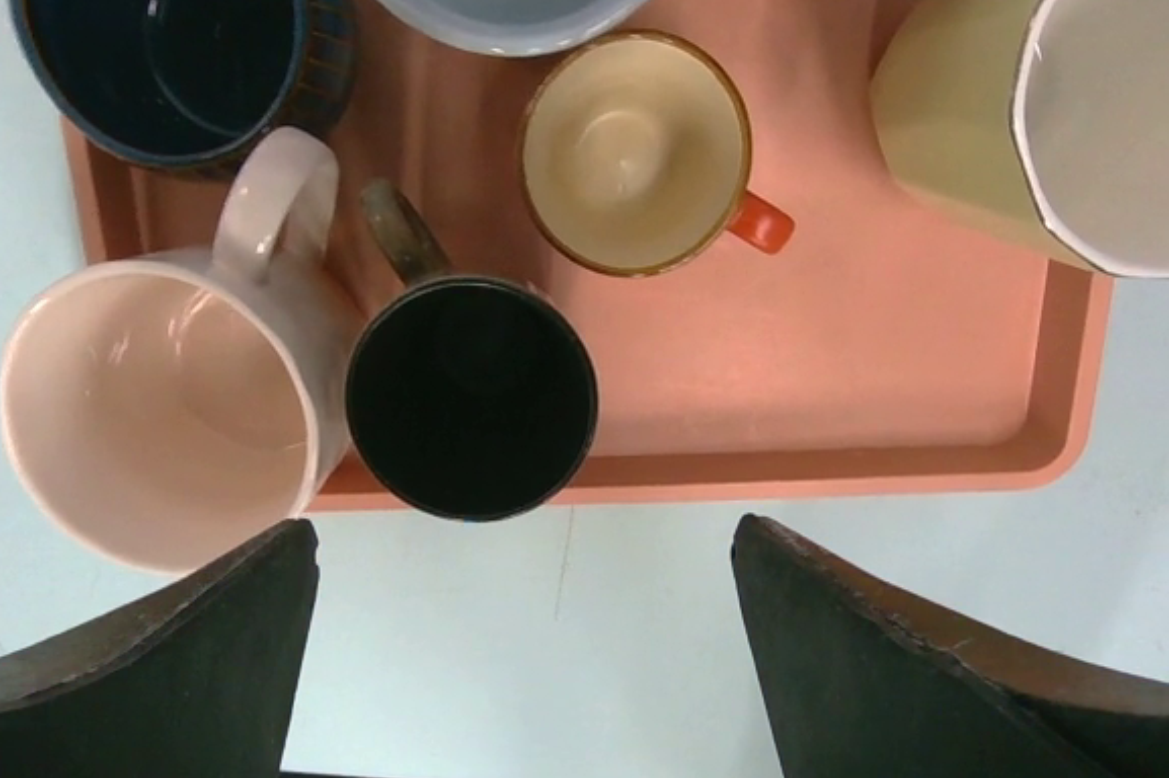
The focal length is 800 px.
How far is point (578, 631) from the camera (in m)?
0.348
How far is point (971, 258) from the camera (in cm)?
27.7
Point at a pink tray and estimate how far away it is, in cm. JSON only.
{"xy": [906, 353], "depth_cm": 29.0}
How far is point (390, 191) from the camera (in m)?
0.206
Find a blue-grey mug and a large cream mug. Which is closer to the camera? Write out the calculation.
Blue-grey mug: pixel (177, 59), depth ≈ 25.6 cm
Large cream mug: pixel (1022, 90), depth ≈ 15.8 cm
Depths: 15.8 < 25.6
Answer: large cream mug
